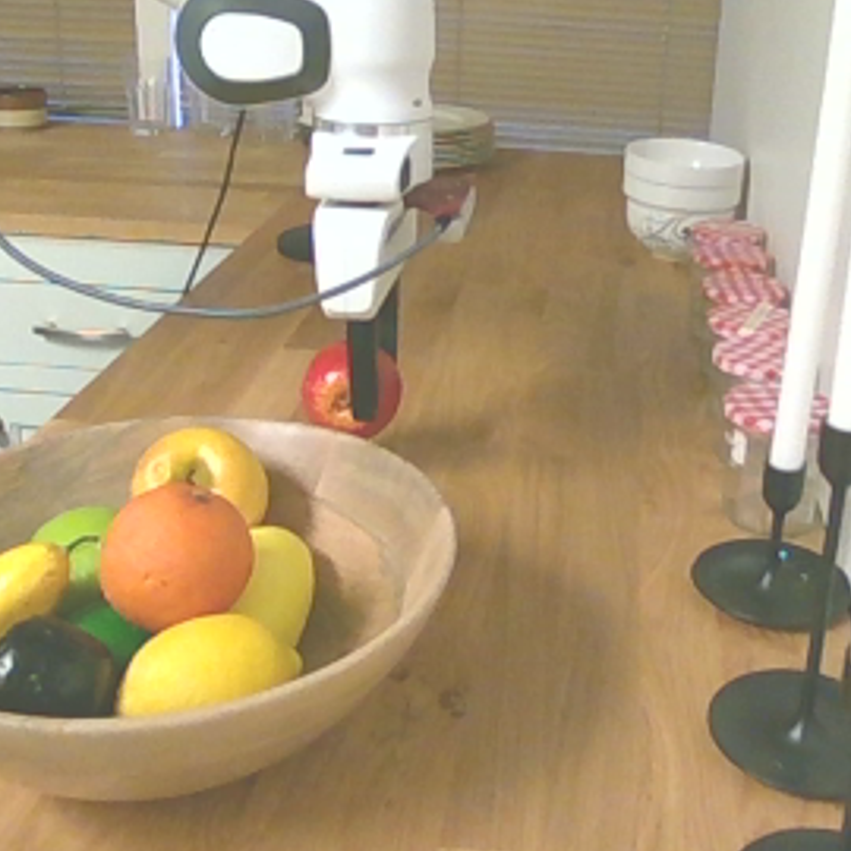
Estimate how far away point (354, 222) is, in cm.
81.9
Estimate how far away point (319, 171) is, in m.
0.822
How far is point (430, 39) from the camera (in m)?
0.859
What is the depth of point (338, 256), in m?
0.821
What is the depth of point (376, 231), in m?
0.818
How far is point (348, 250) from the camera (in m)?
0.820
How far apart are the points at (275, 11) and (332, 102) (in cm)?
7.3
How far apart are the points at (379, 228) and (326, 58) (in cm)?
12.2
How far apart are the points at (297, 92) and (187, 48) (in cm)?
7.8
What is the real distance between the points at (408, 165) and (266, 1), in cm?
14.2
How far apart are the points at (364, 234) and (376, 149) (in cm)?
6.6
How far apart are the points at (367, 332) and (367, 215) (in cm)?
10.6
